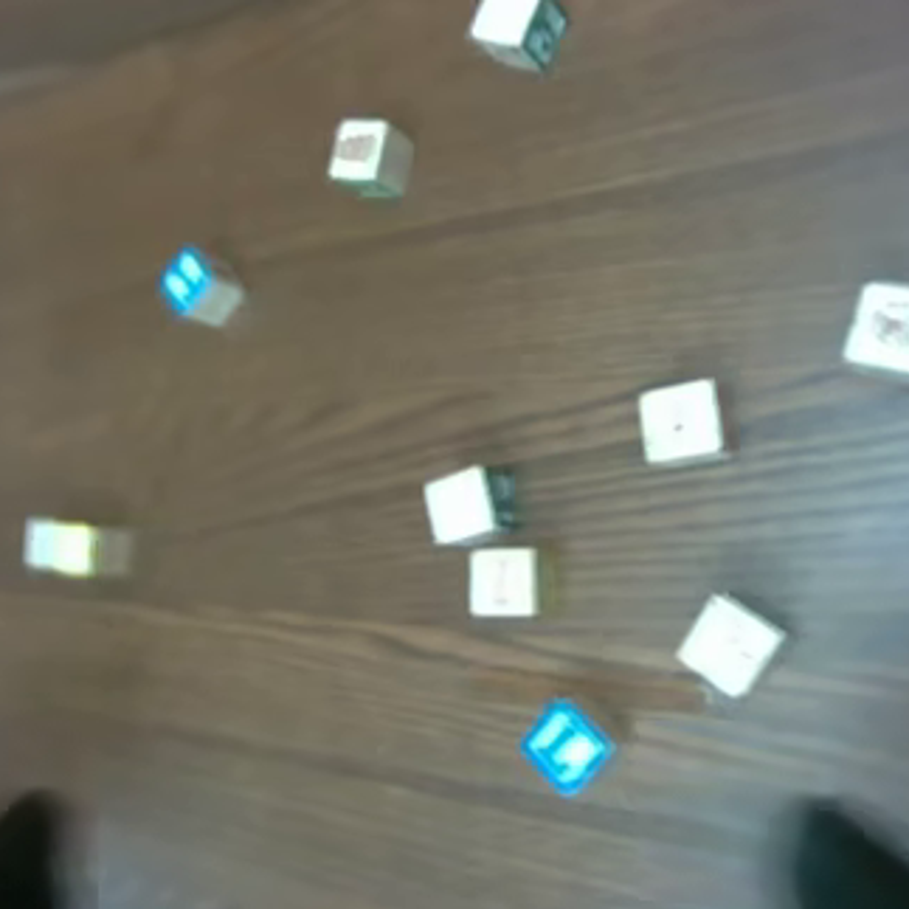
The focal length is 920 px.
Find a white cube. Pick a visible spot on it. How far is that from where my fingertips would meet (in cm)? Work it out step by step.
Where the fingertips would meet: at (448, 837), depth ≈ 9.5 cm
White cube: at (730, 645), depth ≈ 35.9 cm
Forward = object depth - fingertip depth = 35.9 - 9.5 = 26.4 cm
Right of the fingertips ≈ 11.0 cm
Down from the fingertips ≈ 2.2 cm
Straight-line distance = sqrt(forward^2 + right^2 + down^2) = sqrt(26.4^2 + 11.0^2 + 2.2^2) = 28.7 cm
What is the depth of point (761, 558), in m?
0.384
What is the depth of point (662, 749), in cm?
39.9
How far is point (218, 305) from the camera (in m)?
0.550
